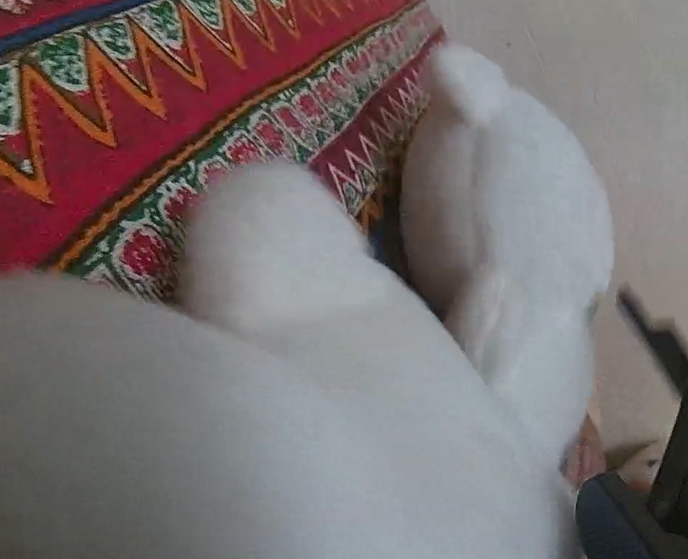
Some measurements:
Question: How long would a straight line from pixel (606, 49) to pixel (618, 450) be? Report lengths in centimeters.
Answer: It comes to 64.3cm.

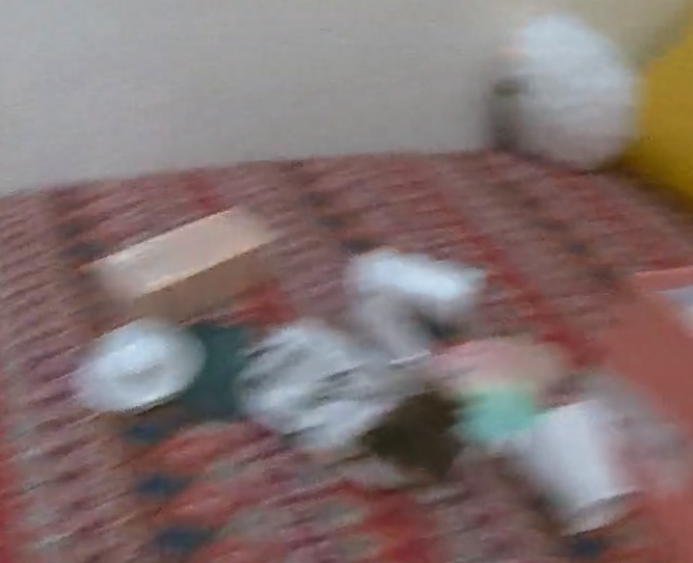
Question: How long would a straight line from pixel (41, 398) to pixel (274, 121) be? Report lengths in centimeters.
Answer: It comes to 43.9cm.

